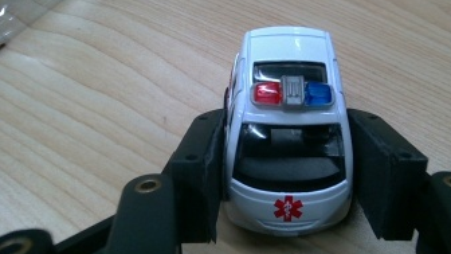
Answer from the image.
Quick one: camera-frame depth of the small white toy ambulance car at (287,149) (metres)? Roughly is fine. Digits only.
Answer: 0.08
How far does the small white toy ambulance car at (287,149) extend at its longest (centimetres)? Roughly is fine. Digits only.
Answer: 6
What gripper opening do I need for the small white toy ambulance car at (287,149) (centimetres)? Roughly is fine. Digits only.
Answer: 3
